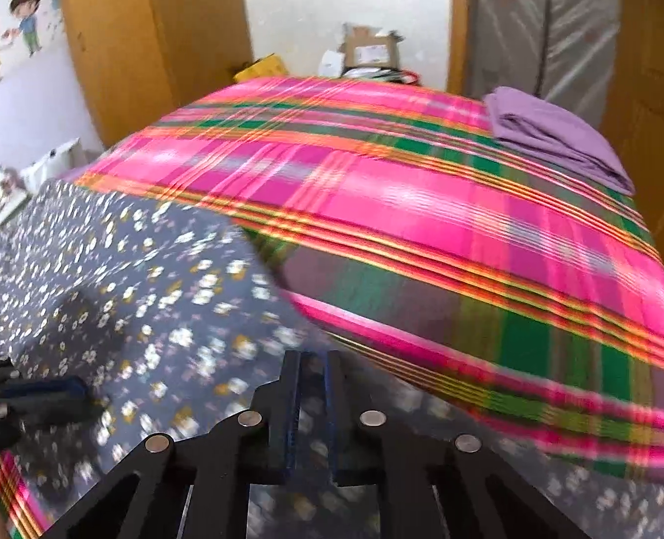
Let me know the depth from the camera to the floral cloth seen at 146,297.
15.7 cm
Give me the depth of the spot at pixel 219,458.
5.9 cm
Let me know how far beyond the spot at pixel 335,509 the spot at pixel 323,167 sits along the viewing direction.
17.4 cm
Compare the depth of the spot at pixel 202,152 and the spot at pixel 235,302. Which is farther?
the spot at pixel 202,152
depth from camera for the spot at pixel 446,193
23.5 cm
